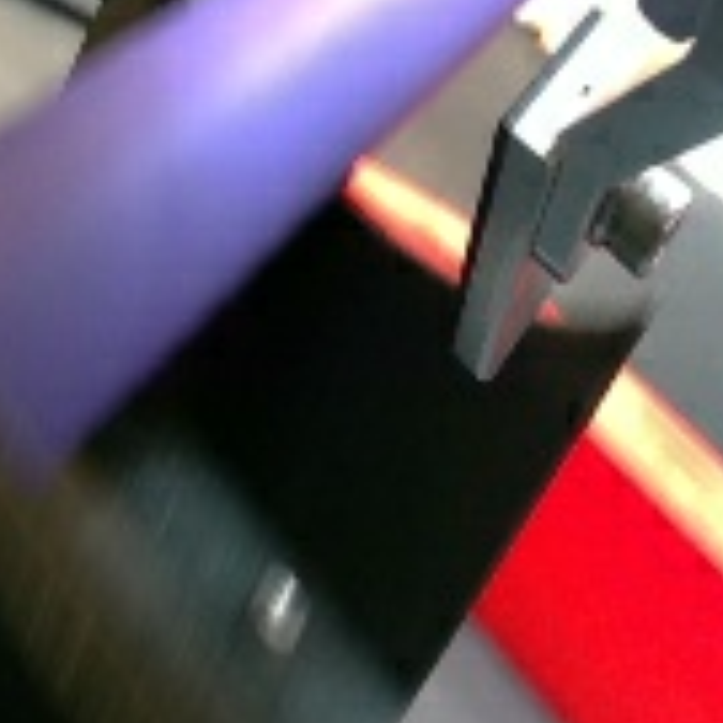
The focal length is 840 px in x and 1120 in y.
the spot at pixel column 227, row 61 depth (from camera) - 11.5 centimetres
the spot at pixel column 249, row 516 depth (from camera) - 16.0 centimetres
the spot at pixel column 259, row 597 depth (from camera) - 13.8 centimetres
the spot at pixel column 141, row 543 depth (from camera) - 13.2 centimetres
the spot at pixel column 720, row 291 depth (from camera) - 55.0 centimetres
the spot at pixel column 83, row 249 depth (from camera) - 9.4 centimetres
